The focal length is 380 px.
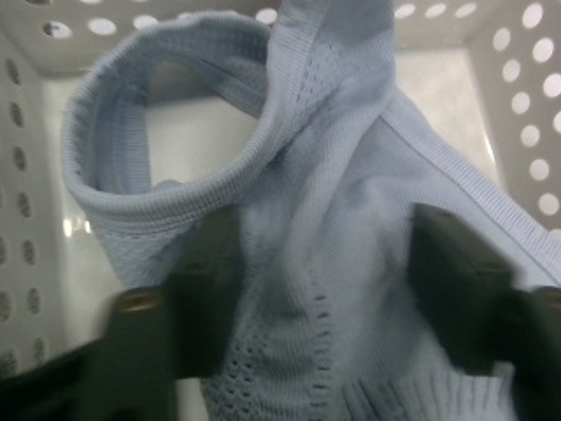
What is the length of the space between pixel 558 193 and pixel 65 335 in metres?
0.194

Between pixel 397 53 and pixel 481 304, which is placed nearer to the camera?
pixel 481 304

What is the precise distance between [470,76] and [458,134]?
0.101 ft

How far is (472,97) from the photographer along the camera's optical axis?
180 millimetres

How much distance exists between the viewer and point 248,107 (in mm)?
159

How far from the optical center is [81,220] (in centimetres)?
14.3

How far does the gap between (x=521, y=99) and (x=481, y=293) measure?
0.420 feet

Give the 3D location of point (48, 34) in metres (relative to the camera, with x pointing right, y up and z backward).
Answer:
(-0.080, 0.060, -0.131)

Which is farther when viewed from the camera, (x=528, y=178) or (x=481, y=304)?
(x=528, y=178)

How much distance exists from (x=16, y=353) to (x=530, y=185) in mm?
195

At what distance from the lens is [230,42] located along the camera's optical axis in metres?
0.126

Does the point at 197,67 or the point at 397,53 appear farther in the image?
the point at 397,53

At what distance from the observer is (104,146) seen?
12.0cm

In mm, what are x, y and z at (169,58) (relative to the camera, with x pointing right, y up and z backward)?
(-38, 52, -131)

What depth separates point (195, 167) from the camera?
0.154 metres

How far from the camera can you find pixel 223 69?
142 millimetres

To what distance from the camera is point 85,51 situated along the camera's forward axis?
14.2 centimetres

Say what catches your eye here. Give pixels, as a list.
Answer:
- blue knit garment (330, 218)
